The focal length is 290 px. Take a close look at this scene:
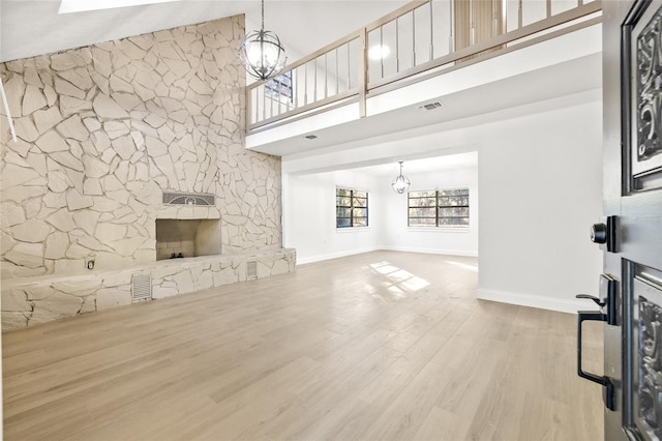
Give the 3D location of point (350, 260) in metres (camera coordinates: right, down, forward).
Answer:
(0.49, 1.01, 7.39)

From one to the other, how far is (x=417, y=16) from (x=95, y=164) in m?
5.78

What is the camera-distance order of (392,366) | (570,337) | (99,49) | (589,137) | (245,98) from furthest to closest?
(245,98)
(99,49)
(589,137)
(570,337)
(392,366)

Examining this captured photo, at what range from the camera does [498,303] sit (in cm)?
355

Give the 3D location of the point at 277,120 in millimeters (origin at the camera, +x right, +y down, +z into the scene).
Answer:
(-910, -1704, 4957)

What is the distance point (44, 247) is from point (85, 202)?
2.24 feet

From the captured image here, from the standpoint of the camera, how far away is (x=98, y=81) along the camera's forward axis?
3.92m

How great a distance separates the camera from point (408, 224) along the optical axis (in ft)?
31.5

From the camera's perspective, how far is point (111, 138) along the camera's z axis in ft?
13.2

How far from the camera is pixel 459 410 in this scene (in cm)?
161

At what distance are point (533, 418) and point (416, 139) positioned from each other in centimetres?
361

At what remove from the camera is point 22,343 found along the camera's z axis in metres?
2.55

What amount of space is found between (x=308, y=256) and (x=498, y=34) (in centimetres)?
547

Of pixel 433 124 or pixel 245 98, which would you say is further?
pixel 245 98

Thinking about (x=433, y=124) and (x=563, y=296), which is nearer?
(x=563, y=296)

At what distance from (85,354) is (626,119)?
3.36m

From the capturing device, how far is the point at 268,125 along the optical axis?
5168 mm

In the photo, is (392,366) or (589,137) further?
(589,137)

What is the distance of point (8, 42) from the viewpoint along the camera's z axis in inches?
109

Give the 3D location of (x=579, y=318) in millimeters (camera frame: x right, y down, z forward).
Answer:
(651, 256, 759)

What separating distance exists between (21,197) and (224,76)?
11.6 feet

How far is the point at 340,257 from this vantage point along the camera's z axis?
7.98 metres

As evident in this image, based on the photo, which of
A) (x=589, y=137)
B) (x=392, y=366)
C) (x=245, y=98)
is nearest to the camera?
(x=392, y=366)
